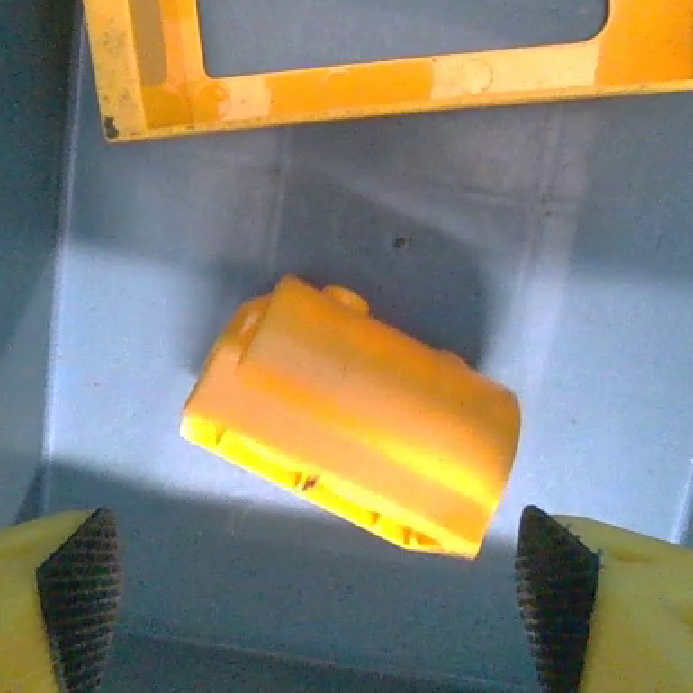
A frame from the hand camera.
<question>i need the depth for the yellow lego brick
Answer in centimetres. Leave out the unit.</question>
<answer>10.6</answer>
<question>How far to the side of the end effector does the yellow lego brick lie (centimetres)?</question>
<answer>0.5 right</answer>
